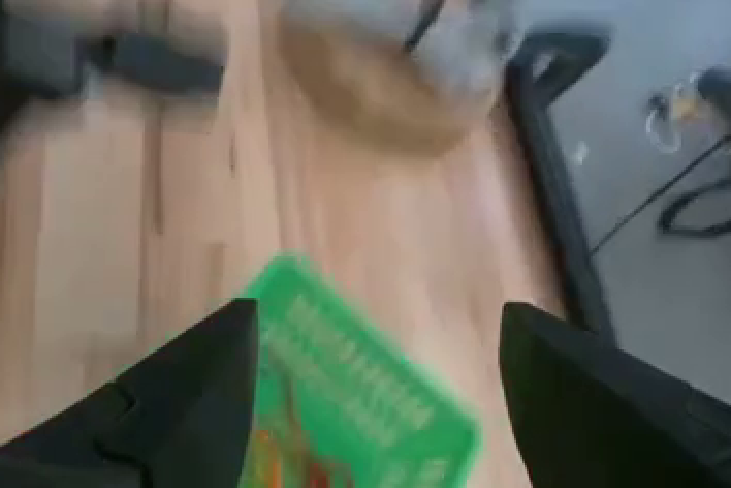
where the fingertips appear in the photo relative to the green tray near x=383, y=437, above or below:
Above
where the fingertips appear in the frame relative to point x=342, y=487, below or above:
Above
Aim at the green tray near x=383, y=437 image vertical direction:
Down
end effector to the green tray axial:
15 centimeters
